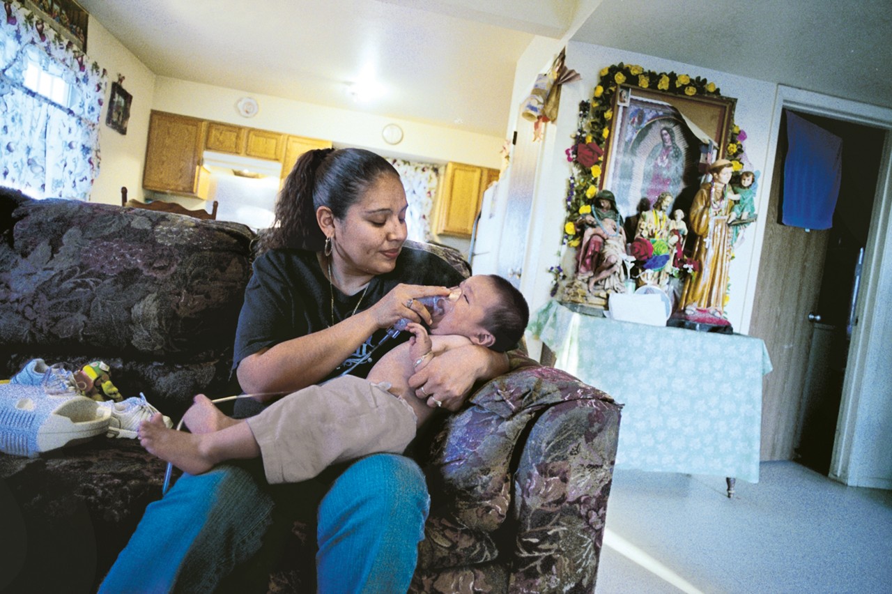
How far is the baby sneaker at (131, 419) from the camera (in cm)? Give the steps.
Edges: (106, 435), (171, 421)
Actual size parallel to the image plane ≈ 15.3 cm
Size in pixels = √((171 − 106)² + (435 − 421)²) = 66 px
Focal length ≈ 540 px
Distance = focal length × actual size ÷ size in pixels = 540 × 15.3 ÷ 66 = 125.2 cm
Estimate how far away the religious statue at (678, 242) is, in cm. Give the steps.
Edges: (676, 209), (675, 266)
Actual size parallel to the image plane ≈ 33.9 cm
Size in pixels = √((676 − 675)² + (266 − 209)²) = 57 px
Distance = focal length × actual size ÷ size in pixels = 540 × 33.9 ÷ 57 = 321.2 cm
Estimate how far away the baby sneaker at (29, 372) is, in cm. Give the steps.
Edges: (13, 384), (40, 358)
Actual size parallel to the image plane ≈ 8.6 cm
Size in pixels = √((40 − 13)² + (384 − 358)²) = 37 px
Distance = focal length × actual size ÷ size in pixels = 540 × 8.6 ÷ 37 = 125.5 cm
